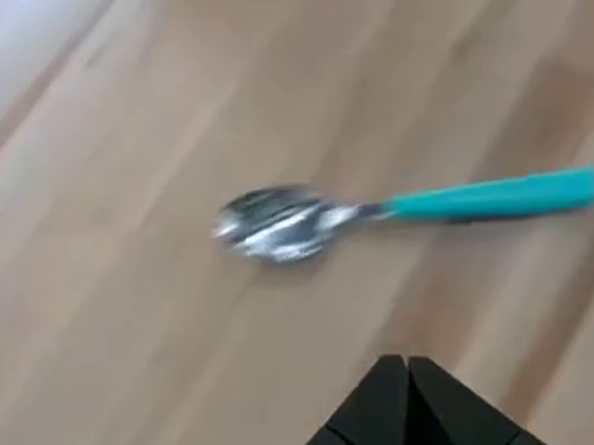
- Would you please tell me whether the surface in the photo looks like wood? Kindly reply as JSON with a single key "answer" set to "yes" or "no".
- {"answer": "yes"}
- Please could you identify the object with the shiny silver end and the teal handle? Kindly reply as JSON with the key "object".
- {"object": "spoon"}
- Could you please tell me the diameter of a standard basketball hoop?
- A standard basketball hoop is 18 inches (about 46 cm) in diameter.
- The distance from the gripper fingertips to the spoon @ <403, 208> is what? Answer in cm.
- 19.2cm
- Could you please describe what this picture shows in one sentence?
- A metal spoon with a teal handle lies on a light wooden surface, with part of a dark gripper visible at the bottom edge.
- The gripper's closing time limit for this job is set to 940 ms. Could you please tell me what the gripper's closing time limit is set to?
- 940 ms
